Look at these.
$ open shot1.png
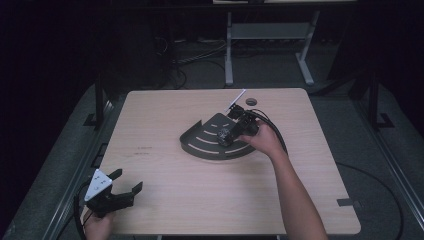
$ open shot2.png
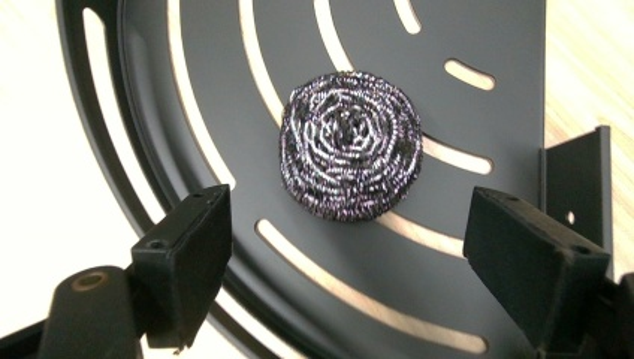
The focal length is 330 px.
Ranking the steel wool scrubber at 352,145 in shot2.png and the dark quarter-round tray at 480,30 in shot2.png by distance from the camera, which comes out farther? the dark quarter-round tray
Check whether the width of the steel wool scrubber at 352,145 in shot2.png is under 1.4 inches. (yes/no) no
